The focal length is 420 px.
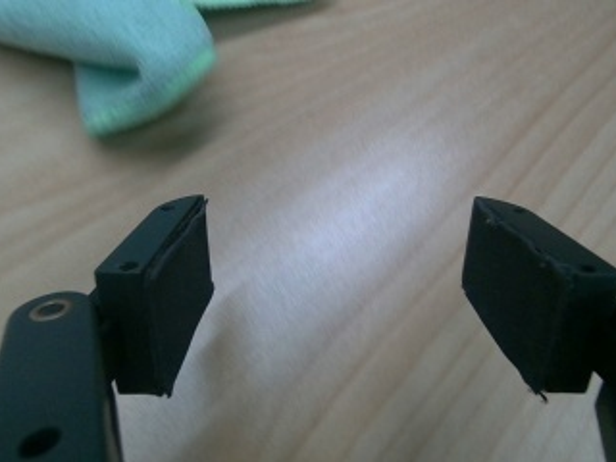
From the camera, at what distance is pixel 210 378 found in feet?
0.393

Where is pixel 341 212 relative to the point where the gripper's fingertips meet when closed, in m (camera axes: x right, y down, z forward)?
(0.001, -0.008, 0.034)

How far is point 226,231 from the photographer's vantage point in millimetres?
140

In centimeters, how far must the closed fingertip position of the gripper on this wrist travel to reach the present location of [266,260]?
3.5

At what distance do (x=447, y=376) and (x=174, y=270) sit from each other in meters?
0.087

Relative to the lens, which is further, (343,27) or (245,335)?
(343,27)

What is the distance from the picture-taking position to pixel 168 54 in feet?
0.430

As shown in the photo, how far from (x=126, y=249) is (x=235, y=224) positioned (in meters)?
0.064

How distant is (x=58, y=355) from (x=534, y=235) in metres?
0.086

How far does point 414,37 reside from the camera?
18.6 centimetres

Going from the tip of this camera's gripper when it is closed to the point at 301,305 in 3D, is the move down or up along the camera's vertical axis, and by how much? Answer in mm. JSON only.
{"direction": "down", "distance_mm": 21}

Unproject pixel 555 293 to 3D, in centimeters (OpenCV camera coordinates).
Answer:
(4.3, 1.1, 7.3)

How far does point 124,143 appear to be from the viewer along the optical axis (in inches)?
6.02

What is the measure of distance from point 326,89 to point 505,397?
0.127 metres

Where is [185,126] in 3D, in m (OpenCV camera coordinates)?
(-0.046, -0.040, 0.158)

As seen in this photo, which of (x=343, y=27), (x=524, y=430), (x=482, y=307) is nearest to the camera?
(x=482, y=307)

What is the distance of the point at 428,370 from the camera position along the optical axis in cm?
12.4

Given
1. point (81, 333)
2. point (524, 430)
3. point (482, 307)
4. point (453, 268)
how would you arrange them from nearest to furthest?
point (81, 333) < point (482, 307) < point (524, 430) < point (453, 268)

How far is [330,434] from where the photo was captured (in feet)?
0.378

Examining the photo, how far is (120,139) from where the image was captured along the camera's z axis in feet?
0.503

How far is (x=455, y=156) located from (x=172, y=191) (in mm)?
105

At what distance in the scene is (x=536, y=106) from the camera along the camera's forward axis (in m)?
0.171

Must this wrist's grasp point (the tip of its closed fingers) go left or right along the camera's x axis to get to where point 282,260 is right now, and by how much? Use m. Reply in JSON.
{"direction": "left", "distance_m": 0.019}

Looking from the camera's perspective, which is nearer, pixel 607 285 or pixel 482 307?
pixel 607 285

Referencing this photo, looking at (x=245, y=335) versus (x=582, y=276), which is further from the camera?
(x=245, y=335)

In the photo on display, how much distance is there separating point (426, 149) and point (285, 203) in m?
0.059

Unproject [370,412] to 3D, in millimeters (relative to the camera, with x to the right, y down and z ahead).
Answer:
(18, 52, 118)
